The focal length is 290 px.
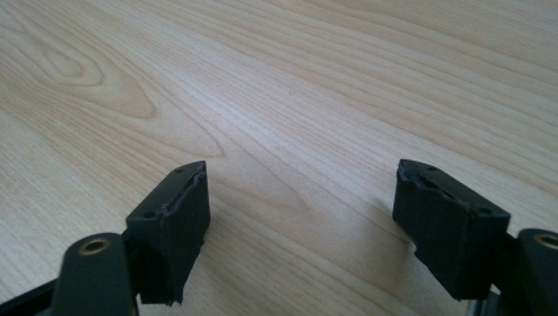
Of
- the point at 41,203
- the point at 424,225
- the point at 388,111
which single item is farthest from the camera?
the point at 388,111

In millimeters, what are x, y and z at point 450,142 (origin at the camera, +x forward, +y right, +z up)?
(122, 74, 7)

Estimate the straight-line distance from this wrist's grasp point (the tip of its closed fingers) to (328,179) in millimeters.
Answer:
11

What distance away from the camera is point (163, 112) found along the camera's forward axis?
0.13 m

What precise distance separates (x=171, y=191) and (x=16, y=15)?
7.07 inches

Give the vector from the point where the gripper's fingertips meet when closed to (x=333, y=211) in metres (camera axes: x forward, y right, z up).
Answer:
(-0.006, 0.012, -0.011)

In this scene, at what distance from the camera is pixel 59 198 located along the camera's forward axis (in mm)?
108

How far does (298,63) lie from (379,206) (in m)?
0.08

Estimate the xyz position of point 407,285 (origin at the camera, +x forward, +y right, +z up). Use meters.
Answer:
(0.094, 0.043, -0.042)

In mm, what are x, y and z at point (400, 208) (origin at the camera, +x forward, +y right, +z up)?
(88, 38, -15)

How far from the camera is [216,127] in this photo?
125 mm

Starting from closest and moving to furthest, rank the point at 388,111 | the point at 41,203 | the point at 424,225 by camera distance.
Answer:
the point at 424,225 < the point at 41,203 < the point at 388,111

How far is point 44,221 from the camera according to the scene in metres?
0.10

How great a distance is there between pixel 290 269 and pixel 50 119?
124 mm

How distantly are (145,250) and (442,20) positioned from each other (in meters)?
0.19

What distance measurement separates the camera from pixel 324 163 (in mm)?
116

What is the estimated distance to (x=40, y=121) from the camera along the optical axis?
0.13 meters

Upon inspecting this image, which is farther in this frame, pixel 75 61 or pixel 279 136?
pixel 75 61

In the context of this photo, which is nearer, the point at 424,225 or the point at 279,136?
the point at 424,225

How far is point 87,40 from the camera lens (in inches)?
6.07

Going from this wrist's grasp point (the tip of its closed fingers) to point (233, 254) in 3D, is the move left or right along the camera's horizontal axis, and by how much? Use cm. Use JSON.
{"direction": "left", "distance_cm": 2.4}

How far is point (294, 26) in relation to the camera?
16.0cm

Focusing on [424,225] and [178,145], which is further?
[178,145]

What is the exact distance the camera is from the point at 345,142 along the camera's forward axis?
0.12 m

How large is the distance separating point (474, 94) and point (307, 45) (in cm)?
8.5

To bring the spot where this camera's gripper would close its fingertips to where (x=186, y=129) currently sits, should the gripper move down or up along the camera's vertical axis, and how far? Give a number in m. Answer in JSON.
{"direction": "up", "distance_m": 0.021}
